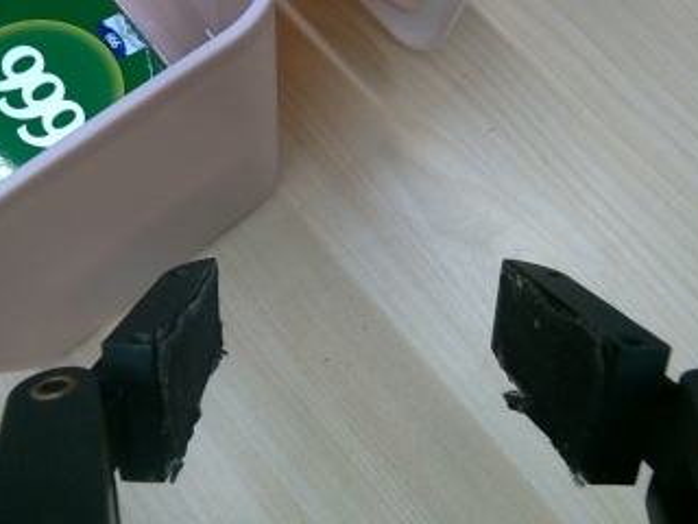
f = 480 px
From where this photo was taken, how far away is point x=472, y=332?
21.8 centimetres.
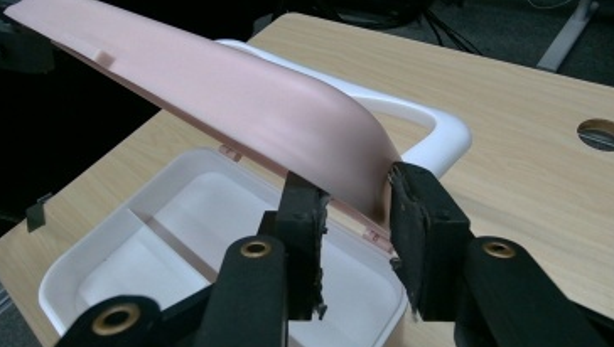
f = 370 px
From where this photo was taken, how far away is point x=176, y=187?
31.4 centimetres.
